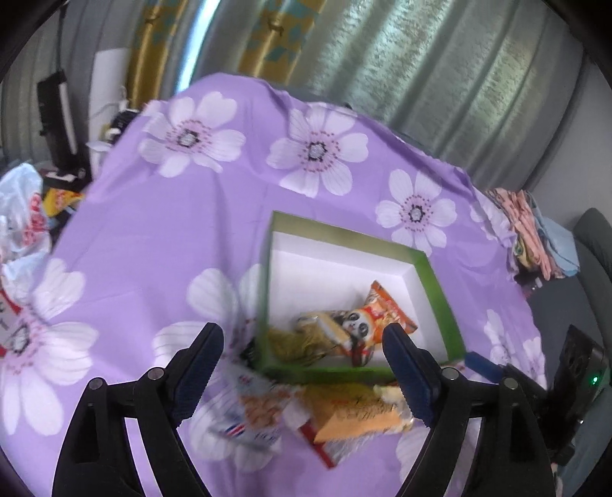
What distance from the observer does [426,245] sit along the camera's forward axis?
1.745ft

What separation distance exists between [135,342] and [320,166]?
0.478 metres

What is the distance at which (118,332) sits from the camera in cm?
17.8

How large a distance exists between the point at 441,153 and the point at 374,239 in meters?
0.913

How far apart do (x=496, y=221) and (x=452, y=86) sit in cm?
63.5

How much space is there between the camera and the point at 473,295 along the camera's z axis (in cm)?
47.3

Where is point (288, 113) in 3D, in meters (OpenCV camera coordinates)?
(-0.032, -0.305, 0.417)

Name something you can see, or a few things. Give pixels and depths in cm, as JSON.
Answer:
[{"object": "purple flowered tablecloth", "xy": [161, 229], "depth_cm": 28.3}, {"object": "panda-printed packet", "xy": [344, 324], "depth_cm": 24.4}]

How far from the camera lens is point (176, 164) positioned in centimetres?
38.1

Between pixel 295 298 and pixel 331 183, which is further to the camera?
pixel 331 183

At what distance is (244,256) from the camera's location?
0.319m

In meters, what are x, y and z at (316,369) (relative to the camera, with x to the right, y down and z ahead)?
(0.011, 0.089, 0.179)

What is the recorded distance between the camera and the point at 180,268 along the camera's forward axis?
0.261 m

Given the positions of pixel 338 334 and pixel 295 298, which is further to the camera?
pixel 295 298

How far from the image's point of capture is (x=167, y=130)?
38.8cm

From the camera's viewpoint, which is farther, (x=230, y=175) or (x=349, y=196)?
(x=349, y=196)

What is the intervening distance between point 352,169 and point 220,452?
1.814 feet

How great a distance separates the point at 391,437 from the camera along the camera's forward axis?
20.6 cm
